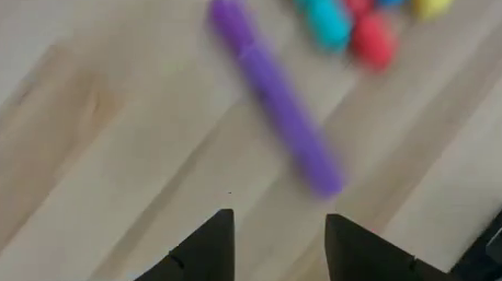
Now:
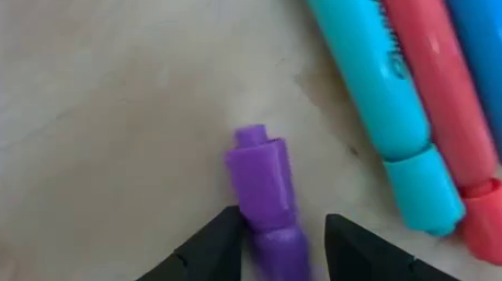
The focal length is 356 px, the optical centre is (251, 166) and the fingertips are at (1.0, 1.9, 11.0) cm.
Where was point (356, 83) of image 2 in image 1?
out of view
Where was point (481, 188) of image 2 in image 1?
[365, 15]
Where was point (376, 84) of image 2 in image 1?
out of view
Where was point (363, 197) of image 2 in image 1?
[292, 38]
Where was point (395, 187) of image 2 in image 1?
[308, 21]
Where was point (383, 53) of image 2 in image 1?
out of view
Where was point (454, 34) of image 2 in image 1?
out of view
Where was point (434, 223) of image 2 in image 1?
[332, 38]
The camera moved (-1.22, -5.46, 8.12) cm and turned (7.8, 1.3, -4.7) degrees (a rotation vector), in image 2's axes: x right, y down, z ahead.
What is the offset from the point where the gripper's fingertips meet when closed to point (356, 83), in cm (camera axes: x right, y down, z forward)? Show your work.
Same point in image 1: out of view, so can't triangulate
Estimated depth ≈ 10.0 cm
Right of the camera = (x - centre x) · depth / focal length = (356 - 251) · 10.0 / 356 = 2.9 cm
Down from the camera = (y - centre y) · depth / focal length = (83 - 166) · 10.0 / 356 = -2.3 cm
From the fingertips = (right, down, depth) - fingertips = (2.9, -2.3, 10.0) - (1.0, 1.9, 11.0) = (1.9, -4.2, -1.0) cm
Would the fingertips close on that exact spot? no
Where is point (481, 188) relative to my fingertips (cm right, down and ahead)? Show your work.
Same point in image 1: (365, 15)
Lens distortion: small
With the camera's turn undone = (365, 15) rotated by (-7.8, -1.3, 4.7) degrees = (361, 79)
Shift in x = 361 - 481 = -120 px
Pixels from centre = 361 - 251 = 110 px
Depth = (focal length · move right - pixels from centre · move ahead) / shift = (356 · (-1.22) - 110 · 8.12) / (-120) = (-434.32 - 893.2) / (-120) = -1327.52 / (-120) = 11.1 cm
Right of the camera = (x - centre x) · depth / focal length = (481 - 251) · 11.1 / 356 = 7.2 cm
Down from the camera = (y - centre y) · depth / focal length = (188 - 166) · 11.1 / 356 = 0.7 cm
From the fingertips = (right, down, depth) - fingertips = (7.2, 0.7, 11.1) - (1.0, 1.9, 11.0) = (6.2, -1.2, 0.1) cm
Would the fingertips close on that exact spot? no
